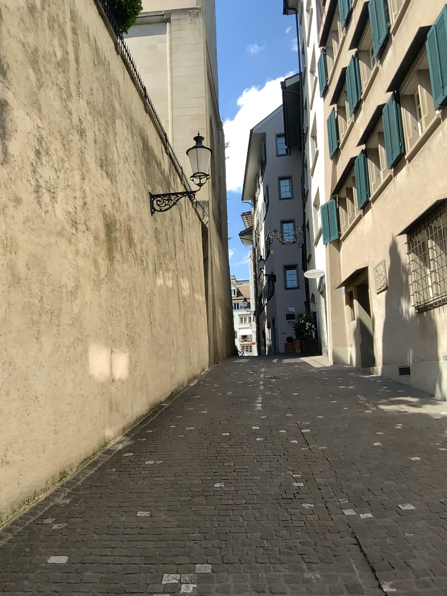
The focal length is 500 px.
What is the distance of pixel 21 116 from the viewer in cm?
424

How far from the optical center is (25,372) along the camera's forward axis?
13.2 ft

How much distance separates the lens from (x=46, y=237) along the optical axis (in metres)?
4.59

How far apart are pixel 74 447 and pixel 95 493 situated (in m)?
0.74

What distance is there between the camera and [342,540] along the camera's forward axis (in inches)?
129

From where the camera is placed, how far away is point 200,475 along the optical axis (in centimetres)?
465

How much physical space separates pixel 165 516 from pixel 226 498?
23.0 inches

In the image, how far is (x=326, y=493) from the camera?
412cm

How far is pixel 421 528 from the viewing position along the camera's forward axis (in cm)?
336

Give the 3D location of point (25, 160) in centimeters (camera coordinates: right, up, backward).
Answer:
(-171, 117, -428)

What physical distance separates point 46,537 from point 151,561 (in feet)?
2.74

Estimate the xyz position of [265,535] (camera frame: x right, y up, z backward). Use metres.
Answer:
(0.28, -1.63, -3.38)

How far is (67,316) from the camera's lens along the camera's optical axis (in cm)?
489

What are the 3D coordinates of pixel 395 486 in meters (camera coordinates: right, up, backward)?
(1.44, -1.59, -4.17)

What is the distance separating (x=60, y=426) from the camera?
4.53 meters
